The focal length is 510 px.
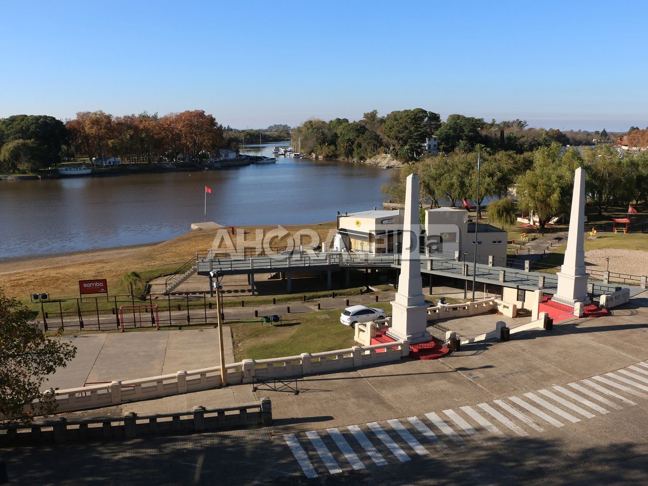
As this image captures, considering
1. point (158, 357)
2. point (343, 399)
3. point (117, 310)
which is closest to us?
point (343, 399)

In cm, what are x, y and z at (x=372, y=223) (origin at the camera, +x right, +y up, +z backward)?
(394, 158, -4143)

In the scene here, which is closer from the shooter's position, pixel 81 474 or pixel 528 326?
pixel 81 474

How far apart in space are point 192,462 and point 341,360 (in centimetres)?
776

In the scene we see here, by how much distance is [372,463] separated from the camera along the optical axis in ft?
45.0

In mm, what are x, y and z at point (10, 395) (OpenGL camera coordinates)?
(-7970, -3886, -13155)

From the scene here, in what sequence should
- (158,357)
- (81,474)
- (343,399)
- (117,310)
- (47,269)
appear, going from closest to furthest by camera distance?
(81,474)
(343,399)
(158,357)
(117,310)
(47,269)

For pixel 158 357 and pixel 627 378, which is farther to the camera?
pixel 158 357

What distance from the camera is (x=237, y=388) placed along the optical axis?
18767 millimetres

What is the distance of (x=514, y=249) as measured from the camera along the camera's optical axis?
50116 mm

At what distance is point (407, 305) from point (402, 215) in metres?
22.3

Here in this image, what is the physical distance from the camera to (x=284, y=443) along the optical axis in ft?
48.5

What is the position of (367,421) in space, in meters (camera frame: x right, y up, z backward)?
(1.37, -5.57, -15.98)

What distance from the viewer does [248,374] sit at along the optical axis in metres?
19.2

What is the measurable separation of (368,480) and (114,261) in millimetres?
47053

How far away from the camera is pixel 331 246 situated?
48933 millimetres

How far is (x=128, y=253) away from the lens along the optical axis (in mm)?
61396

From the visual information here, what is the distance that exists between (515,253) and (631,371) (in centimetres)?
2888

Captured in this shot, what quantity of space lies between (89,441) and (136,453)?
1.84 metres

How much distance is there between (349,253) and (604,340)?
71.5 feet

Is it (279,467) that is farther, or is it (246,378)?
(246,378)

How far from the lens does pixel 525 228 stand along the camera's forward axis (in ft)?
205

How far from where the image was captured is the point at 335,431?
1540 centimetres
